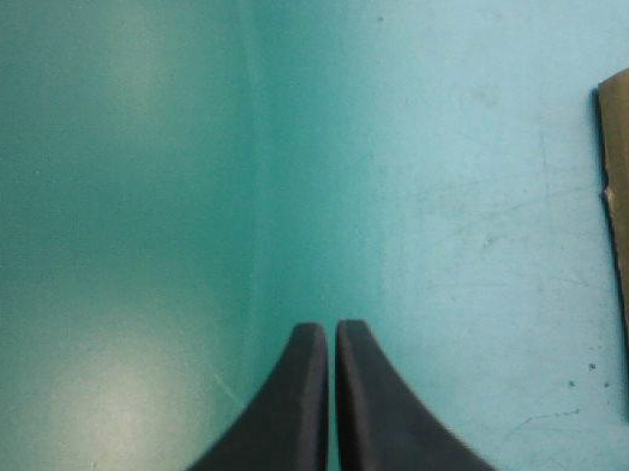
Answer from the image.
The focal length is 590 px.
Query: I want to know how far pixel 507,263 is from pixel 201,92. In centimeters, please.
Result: ~18.9 centimeters
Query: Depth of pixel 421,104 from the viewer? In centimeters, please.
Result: ~32.4 centimeters
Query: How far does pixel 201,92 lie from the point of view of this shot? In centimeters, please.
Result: ~32.5 centimeters
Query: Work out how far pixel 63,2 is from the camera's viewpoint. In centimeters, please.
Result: ~33.5 centimeters
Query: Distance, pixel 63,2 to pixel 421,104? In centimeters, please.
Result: ~21.0 centimeters
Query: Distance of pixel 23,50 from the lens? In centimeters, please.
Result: ~32.9 centimeters
